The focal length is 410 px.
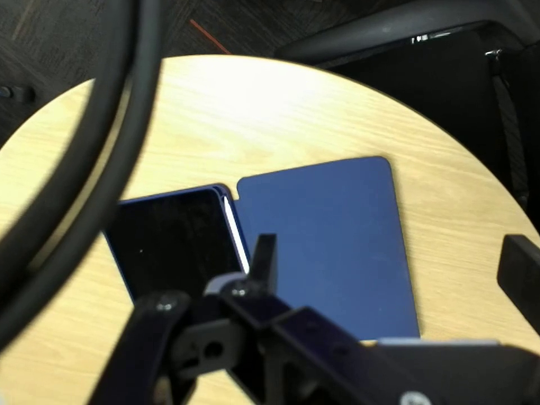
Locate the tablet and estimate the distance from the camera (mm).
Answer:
(176, 242), 562 mm

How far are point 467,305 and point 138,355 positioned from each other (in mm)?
526

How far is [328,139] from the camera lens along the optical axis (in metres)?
0.471

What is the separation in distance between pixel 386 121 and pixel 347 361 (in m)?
0.403

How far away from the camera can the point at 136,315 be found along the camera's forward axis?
0.107 metres

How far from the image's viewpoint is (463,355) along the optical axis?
0.089 metres

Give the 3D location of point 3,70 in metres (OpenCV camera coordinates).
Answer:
(-0.873, -0.436, 1.457)

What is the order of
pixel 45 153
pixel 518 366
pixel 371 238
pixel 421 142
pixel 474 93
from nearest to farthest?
pixel 518 366 → pixel 421 142 → pixel 371 238 → pixel 45 153 → pixel 474 93

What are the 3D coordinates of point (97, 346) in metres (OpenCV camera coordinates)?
(-0.268, 0.226, 0.675)

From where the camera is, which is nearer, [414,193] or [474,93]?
[414,193]

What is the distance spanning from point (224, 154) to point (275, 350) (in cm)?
43.2

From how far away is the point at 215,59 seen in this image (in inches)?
18.55

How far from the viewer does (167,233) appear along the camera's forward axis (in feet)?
1.836

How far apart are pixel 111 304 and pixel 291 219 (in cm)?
31.8

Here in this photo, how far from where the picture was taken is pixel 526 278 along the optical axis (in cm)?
13.3

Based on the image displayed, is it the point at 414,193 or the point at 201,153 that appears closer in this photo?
the point at 414,193

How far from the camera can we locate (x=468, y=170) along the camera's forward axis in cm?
44.5

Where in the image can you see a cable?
(71,172)

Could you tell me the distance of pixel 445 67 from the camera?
68.3cm
